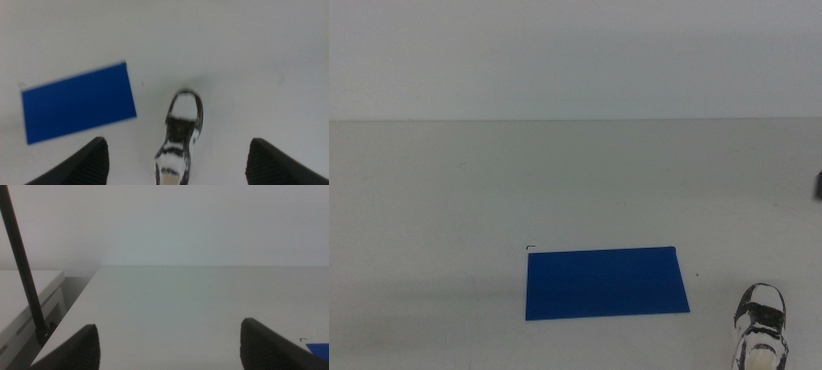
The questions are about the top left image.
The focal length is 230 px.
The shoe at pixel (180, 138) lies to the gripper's right.
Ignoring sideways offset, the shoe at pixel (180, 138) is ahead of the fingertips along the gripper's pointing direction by 156mm.
